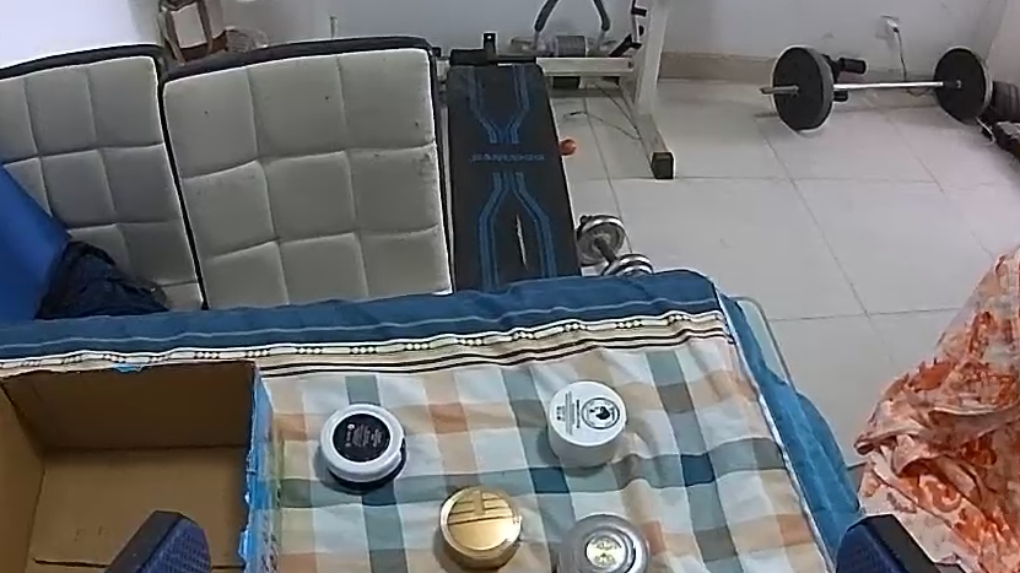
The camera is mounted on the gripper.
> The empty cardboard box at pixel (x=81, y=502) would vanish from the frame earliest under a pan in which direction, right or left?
Right.
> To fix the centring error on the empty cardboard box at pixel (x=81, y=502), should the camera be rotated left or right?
Left.
